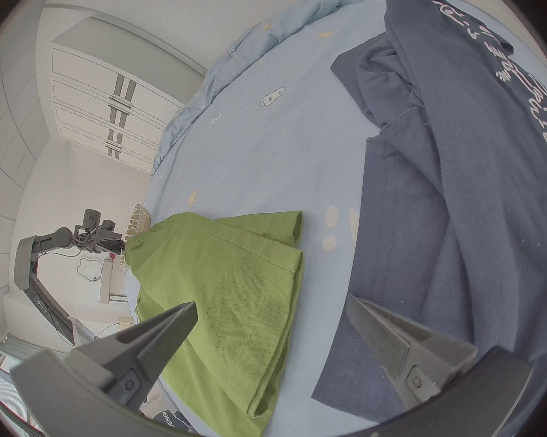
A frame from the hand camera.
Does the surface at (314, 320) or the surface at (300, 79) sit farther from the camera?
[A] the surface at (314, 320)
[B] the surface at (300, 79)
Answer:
[B]
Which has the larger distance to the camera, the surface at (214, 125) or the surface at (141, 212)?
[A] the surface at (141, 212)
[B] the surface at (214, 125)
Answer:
[A]
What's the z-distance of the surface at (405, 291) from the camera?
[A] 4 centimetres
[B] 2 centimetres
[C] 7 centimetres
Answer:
[C]
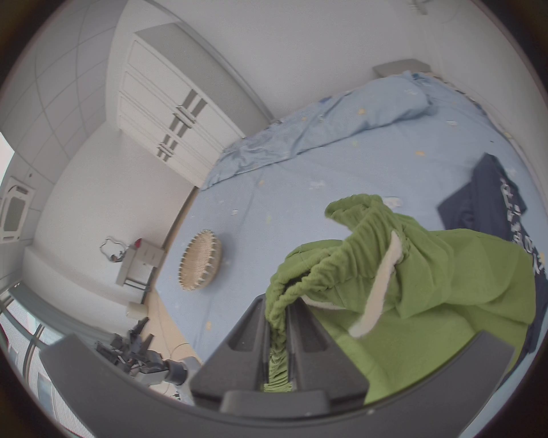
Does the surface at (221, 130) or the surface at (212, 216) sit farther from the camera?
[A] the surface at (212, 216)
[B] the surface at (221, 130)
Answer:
[B]
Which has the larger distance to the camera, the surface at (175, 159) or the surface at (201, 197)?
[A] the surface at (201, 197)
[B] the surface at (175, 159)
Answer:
[B]
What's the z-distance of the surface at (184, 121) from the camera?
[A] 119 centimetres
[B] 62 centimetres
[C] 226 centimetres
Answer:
[A]
